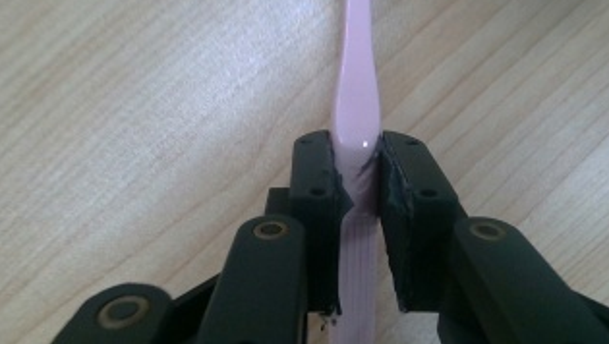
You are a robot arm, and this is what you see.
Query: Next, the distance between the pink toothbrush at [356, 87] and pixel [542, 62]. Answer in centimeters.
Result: Approximately 6.4 cm
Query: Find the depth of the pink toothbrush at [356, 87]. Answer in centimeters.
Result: Approximately 10.6 cm
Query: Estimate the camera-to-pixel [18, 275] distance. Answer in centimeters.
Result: Approximately 13.0 cm
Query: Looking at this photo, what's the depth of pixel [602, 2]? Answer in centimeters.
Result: Approximately 12.3 cm
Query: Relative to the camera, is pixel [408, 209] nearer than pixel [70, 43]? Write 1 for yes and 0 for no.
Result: 1
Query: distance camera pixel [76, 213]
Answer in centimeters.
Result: Approximately 12.8 cm
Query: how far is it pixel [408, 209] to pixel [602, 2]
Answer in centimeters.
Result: Approximately 10.2 cm
